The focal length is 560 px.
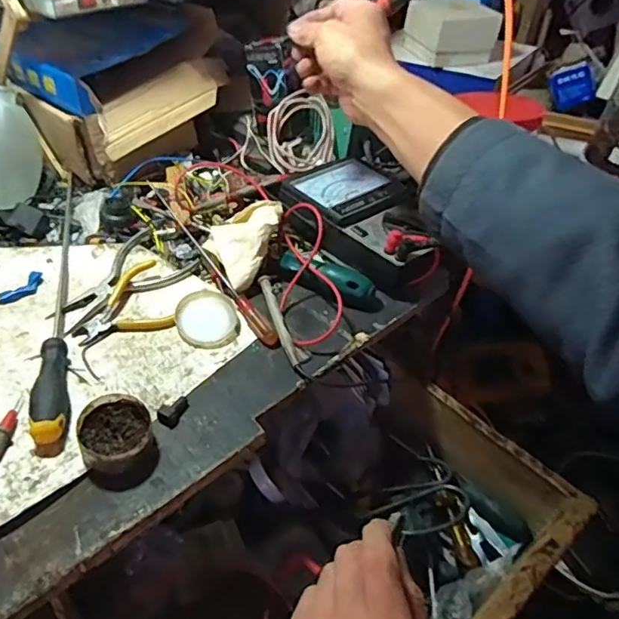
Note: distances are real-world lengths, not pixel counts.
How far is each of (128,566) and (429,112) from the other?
0.43m

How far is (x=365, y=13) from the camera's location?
0.49 metres

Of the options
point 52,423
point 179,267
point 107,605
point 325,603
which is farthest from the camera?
point 179,267

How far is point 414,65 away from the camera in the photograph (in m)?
0.82

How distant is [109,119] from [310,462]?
0.43m

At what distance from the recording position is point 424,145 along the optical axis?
448 millimetres

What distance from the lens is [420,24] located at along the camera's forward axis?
82.2cm

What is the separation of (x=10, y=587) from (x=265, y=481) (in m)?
0.27

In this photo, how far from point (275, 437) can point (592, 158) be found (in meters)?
0.41

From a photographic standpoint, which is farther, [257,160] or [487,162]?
[257,160]

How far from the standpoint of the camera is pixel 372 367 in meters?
0.61

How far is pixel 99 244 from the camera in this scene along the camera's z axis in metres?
0.57

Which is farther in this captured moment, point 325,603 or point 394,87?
point 394,87

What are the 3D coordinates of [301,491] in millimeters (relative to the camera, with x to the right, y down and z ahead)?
(-13, 181, 565)

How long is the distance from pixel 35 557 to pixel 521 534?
0.43m

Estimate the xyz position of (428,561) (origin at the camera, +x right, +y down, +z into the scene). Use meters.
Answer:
(0.100, 0.225, 0.528)

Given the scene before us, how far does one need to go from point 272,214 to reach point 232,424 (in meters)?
0.22

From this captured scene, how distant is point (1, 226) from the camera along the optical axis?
0.58 meters

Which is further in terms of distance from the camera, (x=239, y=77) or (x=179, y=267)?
(x=239, y=77)

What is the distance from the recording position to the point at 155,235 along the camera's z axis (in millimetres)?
589

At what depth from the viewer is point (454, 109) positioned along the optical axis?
1.448ft

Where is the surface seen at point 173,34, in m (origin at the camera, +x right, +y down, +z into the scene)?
(-0.163, -0.326, 0.640)

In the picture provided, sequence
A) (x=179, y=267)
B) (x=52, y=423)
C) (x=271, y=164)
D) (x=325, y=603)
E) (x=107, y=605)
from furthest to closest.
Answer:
(x=271, y=164) → (x=179, y=267) → (x=107, y=605) → (x=52, y=423) → (x=325, y=603)
